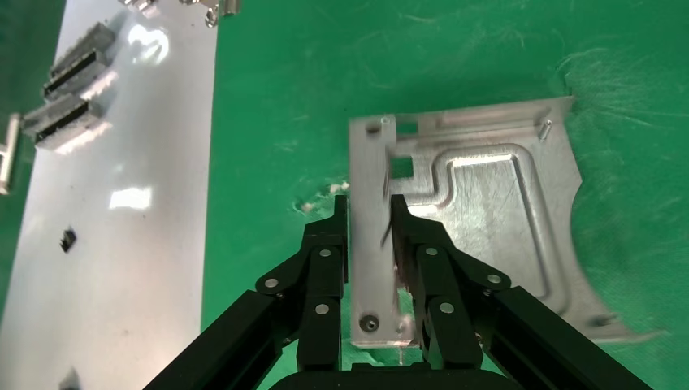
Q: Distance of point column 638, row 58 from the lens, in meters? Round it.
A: 0.18m
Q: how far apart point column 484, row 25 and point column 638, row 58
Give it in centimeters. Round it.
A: 8cm
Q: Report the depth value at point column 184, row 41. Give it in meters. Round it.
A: 0.47m
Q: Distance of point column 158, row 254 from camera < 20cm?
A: No
